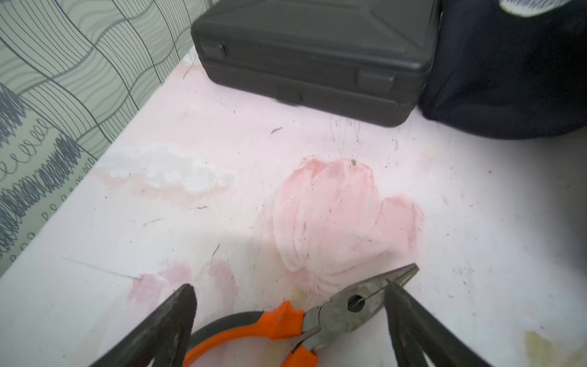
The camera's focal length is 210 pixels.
- point column 367, row 17 or point column 212, row 289 in front: Point column 212, row 289.
- point column 326, row 246 range from camera: 14.9 cm.
- farther from lens, point column 140, row 52 or point column 353, row 234: Point column 140, row 52.
- depth of point column 388, row 202: 16.2 cm.
- point column 353, row 31 camera depth: 17.3 cm.
- range point column 367, row 17 to point column 326, row 246: 18.7 cm.
